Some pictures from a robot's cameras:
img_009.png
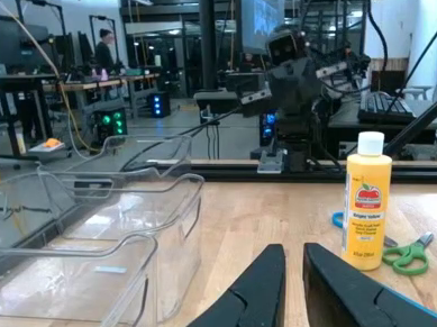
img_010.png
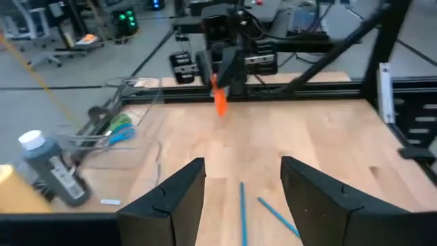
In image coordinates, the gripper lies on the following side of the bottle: right.
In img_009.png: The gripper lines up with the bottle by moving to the right.
